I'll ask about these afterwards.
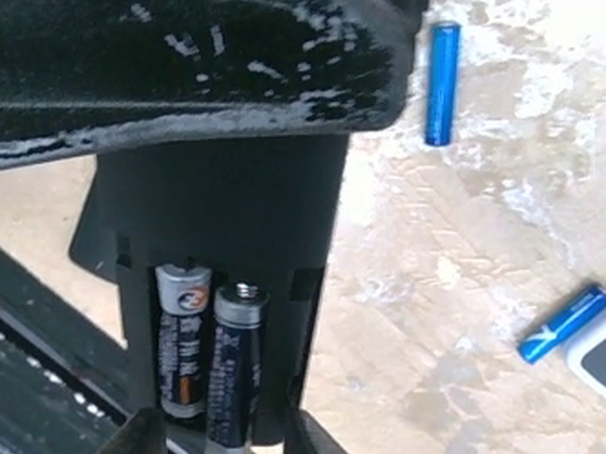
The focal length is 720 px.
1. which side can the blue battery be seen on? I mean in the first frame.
right
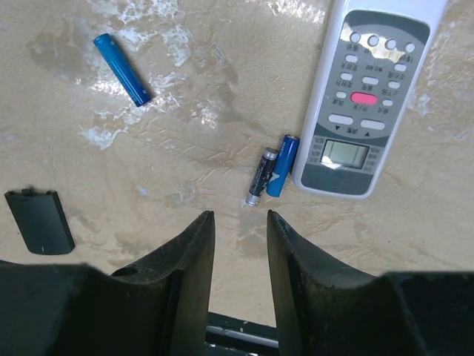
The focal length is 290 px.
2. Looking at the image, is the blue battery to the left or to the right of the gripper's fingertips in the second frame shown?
left
